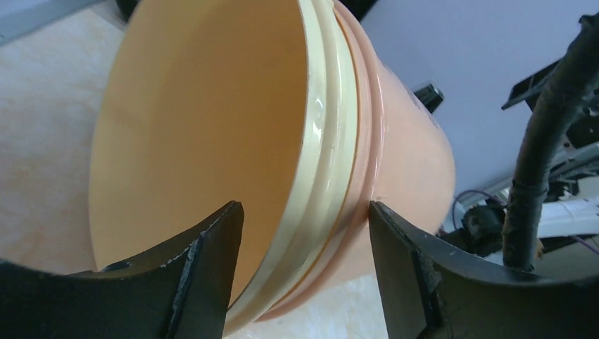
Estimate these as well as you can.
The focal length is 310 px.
Prompt: Is the container near (212, 127) in excess of 200 millimeters from the lens?
(a) Yes
(b) No
Response: a

Prompt: Which is further into the scene, the surface at (332, 184) or the surface at (522, 63)?
(a) the surface at (522, 63)
(b) the surface at (332, 184)
Response: a

Prompt: Find the depth of the surface at (289, 237).
(a) 198 millimeters
(b) 119 millimeters
Response: b

Prompt: What distance separates the surface at (146, 26) from the surface at (332, 184)?
(a) 319 millimeters
(b) 206 millimeters
Response: b

Prompt: Please tell me the depth of the surface at (334, 120) as seen from the camera.
(a) 63 millimeters
(b) 122 millimeters
(c) 236 millimeters
(d) 458 millimeters
Response: b

Prompt: Estimate the distance from the camera to the surface at (337, 94).
(a) 69 millimeters
(b) 122 millimeters
Response: b

